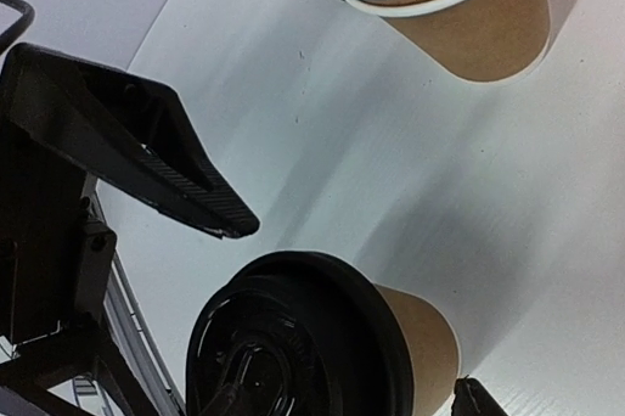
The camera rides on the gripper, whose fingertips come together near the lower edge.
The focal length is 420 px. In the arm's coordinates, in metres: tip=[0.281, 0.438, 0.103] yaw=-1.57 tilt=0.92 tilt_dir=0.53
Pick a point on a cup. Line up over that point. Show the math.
Cup: at (344, 361)
Going straight down, the gripper lands at: (381, 395)
Error right in the picture: about -0.007 m
Error up in the picture: about 0.010 m
Picture right, in the arm's axes = (cos(yaw), sin(yaw)) = (cos(-1.57), sin(-1.57)) = (0.001, -1.000)
Picture up, in the arm's axes = (-sin(yaw), cos(yaw)) = (1.000, 0.001)
Move = error right * picture right + error up * picture up = -0.007 * (0.001, -1.000) + 0.010 * (1.000, 0.001) = (0.010, 0.007) m
New position = tip + move = (0.281, 0.438) + (0.010, 0.007) = (0.291, 0.445) m
Length of the move = sqrt(0.010^2 + 0.007^2) = 0.012 m
Lined up to begin with (within 0.02 m)? 0.012 < 0.02, so yes
